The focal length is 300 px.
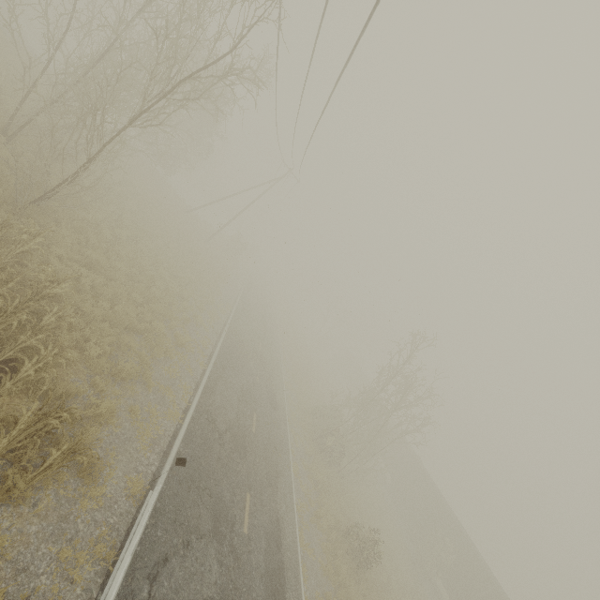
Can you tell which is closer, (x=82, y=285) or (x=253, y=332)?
(x=82, y=285)

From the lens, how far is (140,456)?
8.57 m

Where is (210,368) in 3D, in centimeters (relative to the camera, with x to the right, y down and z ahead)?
(-456, 351, 1528)

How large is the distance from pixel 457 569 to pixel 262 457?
23.9 m

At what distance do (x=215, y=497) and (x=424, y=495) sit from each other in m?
30.2

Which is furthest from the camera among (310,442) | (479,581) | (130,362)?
(479,581)

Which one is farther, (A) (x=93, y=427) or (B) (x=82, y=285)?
(B) (x=82, y=285)

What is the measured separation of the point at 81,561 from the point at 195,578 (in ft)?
10.0

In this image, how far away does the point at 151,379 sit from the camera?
1062cm

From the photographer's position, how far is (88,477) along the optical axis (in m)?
6.89

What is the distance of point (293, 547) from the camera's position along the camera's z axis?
39.9ft

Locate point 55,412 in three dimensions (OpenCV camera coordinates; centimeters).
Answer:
(-499, 231, 613)

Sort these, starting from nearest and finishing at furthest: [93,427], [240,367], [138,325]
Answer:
[93,427] < [138,325] < [240,367]

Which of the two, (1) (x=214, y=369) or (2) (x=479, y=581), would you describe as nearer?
(1) (x=214, y=369)

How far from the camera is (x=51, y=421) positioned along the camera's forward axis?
574cm

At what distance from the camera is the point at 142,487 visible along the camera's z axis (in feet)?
26.2

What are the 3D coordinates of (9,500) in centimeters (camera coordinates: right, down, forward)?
(-517, 357, 535)

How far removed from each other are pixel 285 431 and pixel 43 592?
14.7m

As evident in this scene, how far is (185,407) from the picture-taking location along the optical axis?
11.7 metres

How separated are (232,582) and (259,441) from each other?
659 cm
